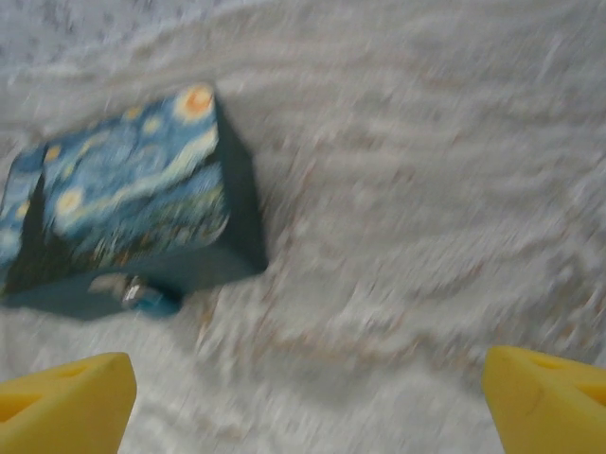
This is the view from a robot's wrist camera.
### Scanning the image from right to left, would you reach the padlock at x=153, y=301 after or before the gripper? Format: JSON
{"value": "after"}

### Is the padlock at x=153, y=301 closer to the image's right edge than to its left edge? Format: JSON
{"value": "no"}

